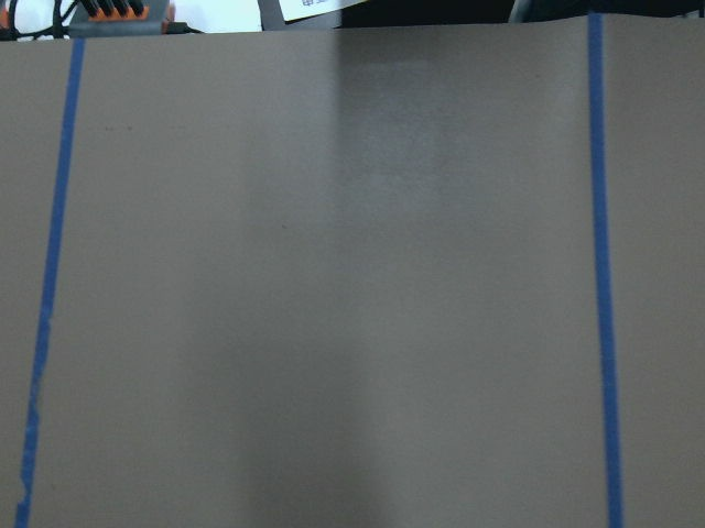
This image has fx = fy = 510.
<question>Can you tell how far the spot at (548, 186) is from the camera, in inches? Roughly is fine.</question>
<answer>14 inches.</answer>
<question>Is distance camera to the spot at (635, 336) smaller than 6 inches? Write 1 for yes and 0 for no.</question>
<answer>0</answer>
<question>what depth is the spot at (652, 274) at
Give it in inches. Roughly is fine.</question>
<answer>14 inches.</answer>
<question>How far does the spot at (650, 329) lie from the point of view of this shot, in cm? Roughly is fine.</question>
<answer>35 centimeters.</answer>
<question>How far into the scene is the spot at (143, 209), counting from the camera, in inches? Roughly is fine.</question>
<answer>15 inches.</answer>
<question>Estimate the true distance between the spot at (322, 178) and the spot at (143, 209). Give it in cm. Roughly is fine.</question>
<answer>14 centimeters.</answer>
